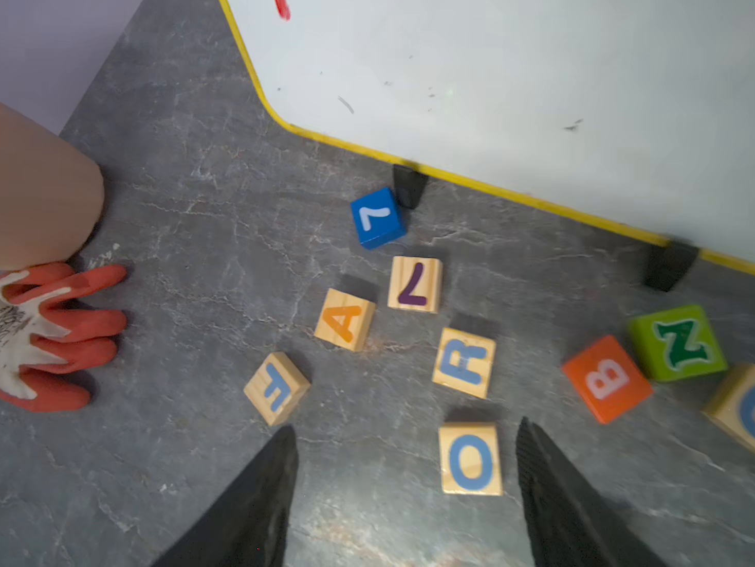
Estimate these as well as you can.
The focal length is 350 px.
Is it accurate to tell a viewer of this photo that the block at (x=345, y=320) sits on the left side of the orange glove?
no
Is it true or false that the orange glove lies on the side of the block at (x=345, y=320) opposite the right?
true
